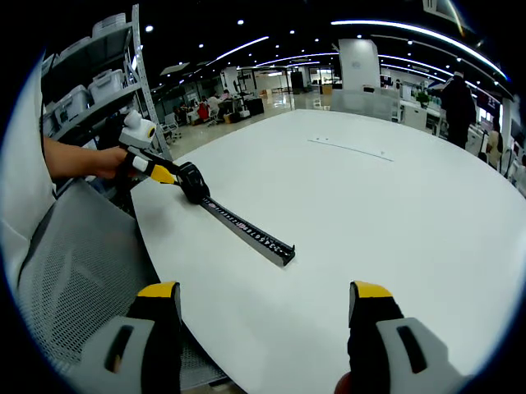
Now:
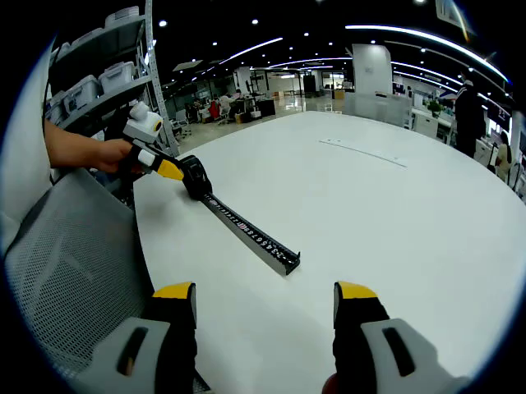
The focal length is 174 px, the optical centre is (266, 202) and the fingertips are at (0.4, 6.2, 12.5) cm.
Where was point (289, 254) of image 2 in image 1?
[284, 248]
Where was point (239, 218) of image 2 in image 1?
[238, 219]
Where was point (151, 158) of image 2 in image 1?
[144, 163]
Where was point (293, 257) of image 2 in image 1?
[289, 250]
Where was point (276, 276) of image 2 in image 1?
[274, 268]
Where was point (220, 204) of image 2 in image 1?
[219, 207]
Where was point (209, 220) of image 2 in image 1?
[209, 222]
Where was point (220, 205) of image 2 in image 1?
[219, 208]
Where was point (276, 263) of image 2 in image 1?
[274, 256]
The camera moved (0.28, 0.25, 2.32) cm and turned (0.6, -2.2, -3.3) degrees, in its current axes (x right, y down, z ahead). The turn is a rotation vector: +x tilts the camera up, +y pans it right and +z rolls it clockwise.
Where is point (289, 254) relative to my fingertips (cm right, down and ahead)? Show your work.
Match in image 1: (284, 248)
Lens distortion: small
Without the rotation = (284, 248) rotated by (-0.6, 2.2, 3.3) degrees = (288, 251)
Shift in y = 251 - 254 = -3 px, too small to triangulate
Estimated depth ≈ 20.2 cm
Right of the camera ≈ 2.8 cm
Down from the camera ≈ 6.3 cm
Offset = (right, down, depth) - fingertips = (2.8, 6.3, 20.2) - (0.4, 6.2, 12.5) = (2.4, 0.1, 7.7) cm
Would closing now pinch that exact spot? no
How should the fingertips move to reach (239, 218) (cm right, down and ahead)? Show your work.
Match in image 1: (238, 219)
Lens distortion: small
Without the rotation = (238, 219) rotated by (-0.6, 2.2, 3.3) degrees = (244, 219)
Shift in x = 244 - 239 = 5 px, too small to triangulate
Estimated depth ≈ 27.5 cm
Right of the camera = (x - centre x) * depth / focal length = (239 - 266) * 27.5 / 174 = -4.3 cm
Down from the camera = (y - centre y) * depth / focal length = (218 - 202) * 27.5 / 174 = 2.5 cm
Offset = (right, down, depth) - fingertips = (-4.3, 2.5, 27.5) - (0.4, 6.2, 12.5) = (-4.7, -3.7, 15.0) cm
Would closing now pinch that exact spot? no
